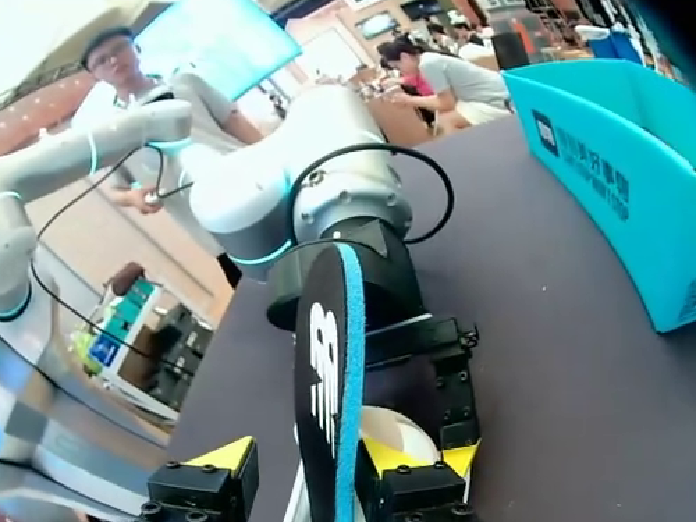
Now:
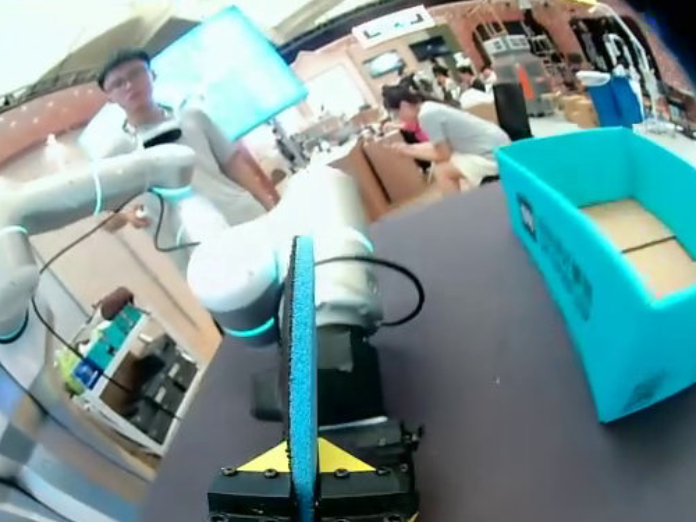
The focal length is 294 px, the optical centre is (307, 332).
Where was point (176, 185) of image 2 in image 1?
[174, 138]
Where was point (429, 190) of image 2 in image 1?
[436, 138]
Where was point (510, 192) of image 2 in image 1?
[524, 112]
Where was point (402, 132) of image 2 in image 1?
[403, 87]
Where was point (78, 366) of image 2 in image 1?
[94, 345]
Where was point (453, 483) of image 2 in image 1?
[511, 404]
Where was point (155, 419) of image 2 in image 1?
[175, 390]
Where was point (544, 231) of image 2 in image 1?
[566, 140]
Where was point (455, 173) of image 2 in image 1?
[462, 121]
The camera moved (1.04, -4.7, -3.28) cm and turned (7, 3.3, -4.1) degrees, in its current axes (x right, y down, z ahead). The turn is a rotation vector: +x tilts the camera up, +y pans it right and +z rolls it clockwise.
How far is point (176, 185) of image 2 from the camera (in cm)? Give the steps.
In image 1: (174, 138)
Lens distortion: too large to triangulate
Estimated depth ≈ 50.3 cm
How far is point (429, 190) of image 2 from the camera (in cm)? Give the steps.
In image 1: (436, 138)
Lens distortion: too large to triangulate
Estimated depth ≈ 249.5 cm
